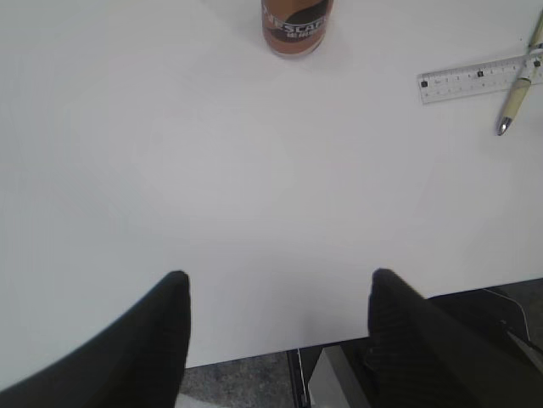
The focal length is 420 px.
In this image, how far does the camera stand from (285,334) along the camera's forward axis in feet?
1.230

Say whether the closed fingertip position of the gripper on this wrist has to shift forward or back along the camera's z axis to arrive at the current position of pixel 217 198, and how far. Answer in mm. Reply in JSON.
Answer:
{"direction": "forward", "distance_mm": 262}

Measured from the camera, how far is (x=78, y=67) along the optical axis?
39.2 centimetres

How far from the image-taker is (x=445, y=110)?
1.271 ft

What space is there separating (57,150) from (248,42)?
20.3 cm

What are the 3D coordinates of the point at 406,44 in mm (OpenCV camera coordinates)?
(126, -136, 392)

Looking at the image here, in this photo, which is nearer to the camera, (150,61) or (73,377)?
(73,377)

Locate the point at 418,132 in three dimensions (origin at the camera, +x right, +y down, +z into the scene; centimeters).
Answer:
(13.5, -5.3, 38.6)

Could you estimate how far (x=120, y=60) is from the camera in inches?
15.45

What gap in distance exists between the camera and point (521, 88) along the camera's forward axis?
38.0cm

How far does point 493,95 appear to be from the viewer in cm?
38.8

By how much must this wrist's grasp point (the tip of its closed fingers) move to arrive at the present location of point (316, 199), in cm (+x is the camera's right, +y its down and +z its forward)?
(3.8, -2.3, 26.2)

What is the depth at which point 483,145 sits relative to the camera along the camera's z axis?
38.5 centimetres

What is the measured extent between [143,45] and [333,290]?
0.938 ft

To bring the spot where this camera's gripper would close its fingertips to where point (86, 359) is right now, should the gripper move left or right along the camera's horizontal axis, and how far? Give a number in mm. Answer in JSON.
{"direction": "left", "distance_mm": 35}

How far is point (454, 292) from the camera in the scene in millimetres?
378

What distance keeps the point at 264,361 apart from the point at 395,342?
1.146 meters

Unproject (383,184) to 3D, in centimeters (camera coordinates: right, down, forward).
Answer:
(10.2, -0.6, 38.3)

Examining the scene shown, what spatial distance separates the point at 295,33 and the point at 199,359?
0.291 meters

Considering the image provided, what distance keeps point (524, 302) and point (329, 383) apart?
0.663 metres

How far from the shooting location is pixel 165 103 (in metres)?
0.389

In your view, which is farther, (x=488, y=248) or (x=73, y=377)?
(x=488, y=248)

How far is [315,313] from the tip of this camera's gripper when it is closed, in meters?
0.270

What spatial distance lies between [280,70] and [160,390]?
338 mm
